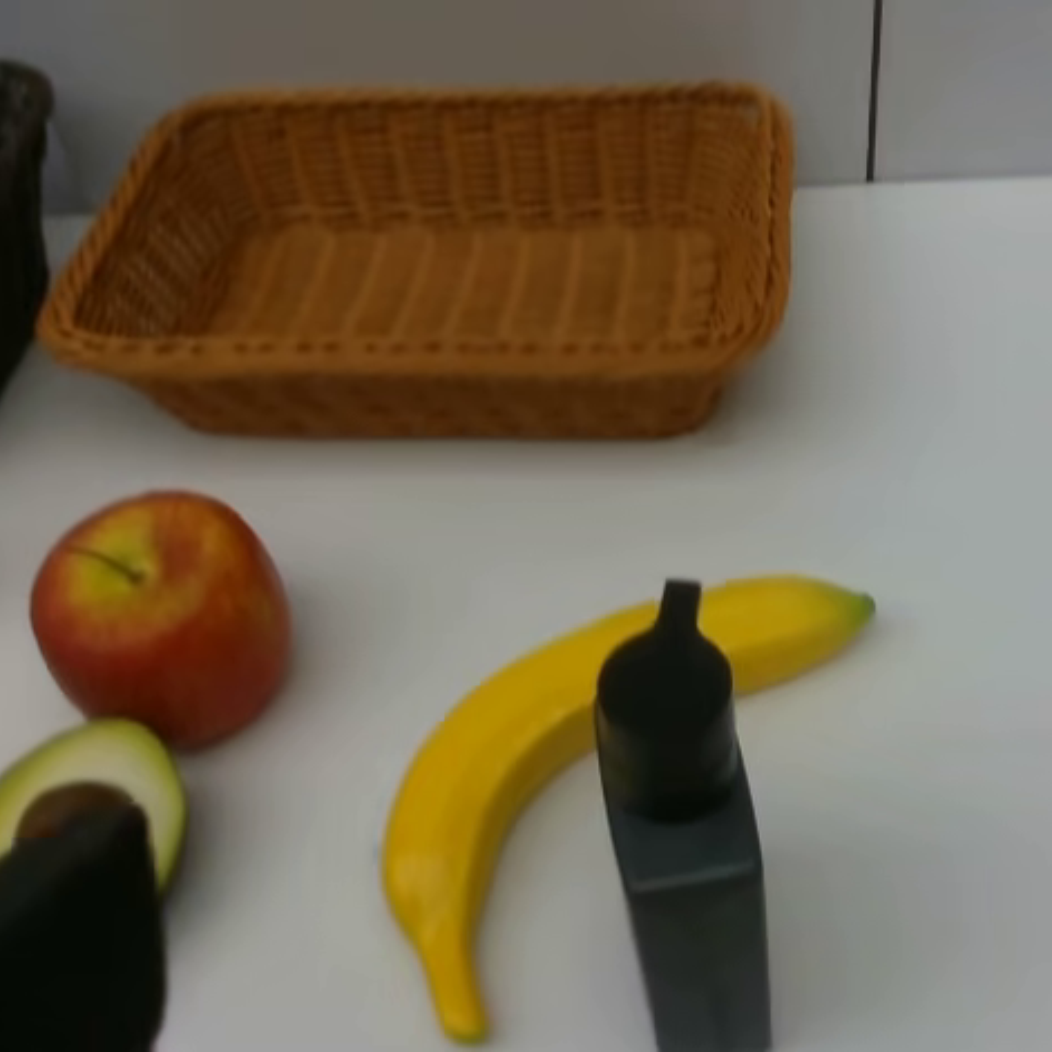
Nearer to camera: the banana at [523, 727], or the tan basket at [338, 264]?
Answer:
The banana
What is the real-world size of the tan basket at [338, 264] at its longest? Roughly is fine.
Answer:
Approximately 30 cm
Determine the distance from the tan basket at [338, 264] to the halved avocado at [101, 762]. Roughly is fine.
Answer:
Approximately 31 cm
